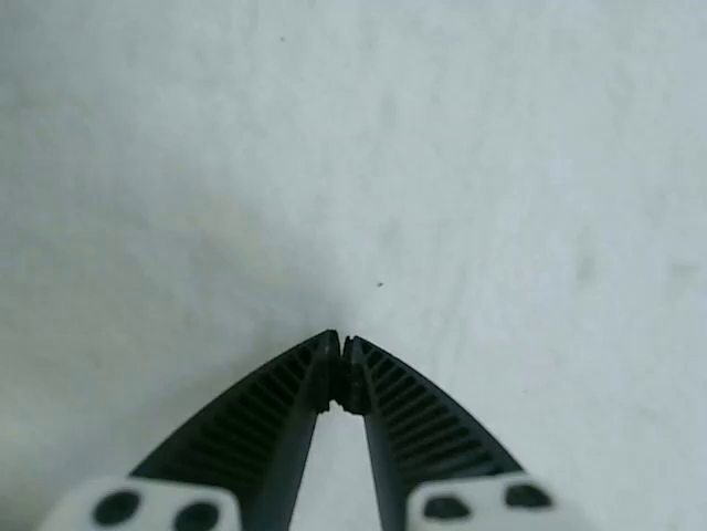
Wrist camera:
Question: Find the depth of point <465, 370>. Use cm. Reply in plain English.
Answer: By my estimate, point <465, 370> is 16.0 cm from the camera.

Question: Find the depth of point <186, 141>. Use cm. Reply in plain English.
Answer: By my estimate, point <186, 141> is 12.7 cm from the camera.

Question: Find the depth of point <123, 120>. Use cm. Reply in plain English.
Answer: By my estimate, point <123, 120> is 12.3 cm from the camera.

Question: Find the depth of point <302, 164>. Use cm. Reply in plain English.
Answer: By my estimate, point <302, 164> is 13.6 cm from the camera.

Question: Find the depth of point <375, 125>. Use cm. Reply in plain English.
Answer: By my estimate, point <375, 125> is 14.1 cm from the camera.

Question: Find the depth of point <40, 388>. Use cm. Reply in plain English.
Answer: By my estimate, point <40, 388> is 12.6 cm from the camera.

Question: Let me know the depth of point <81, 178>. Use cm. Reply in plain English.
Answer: From the viewpoint of this photo, point <81, 178> is 12.2 cm away.

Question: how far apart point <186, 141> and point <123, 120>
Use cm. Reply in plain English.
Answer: Point <186, 141> and point <123, 120> sit about 1.5 cm from each other.

